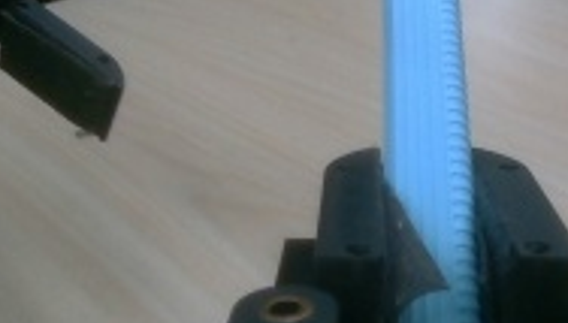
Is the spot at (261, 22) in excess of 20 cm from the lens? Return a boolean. True
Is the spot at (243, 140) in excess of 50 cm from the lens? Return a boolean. False
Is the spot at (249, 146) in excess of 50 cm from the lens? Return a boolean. False
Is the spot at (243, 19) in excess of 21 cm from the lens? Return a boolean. True
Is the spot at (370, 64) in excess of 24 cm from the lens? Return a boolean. True
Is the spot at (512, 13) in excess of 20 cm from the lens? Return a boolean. True
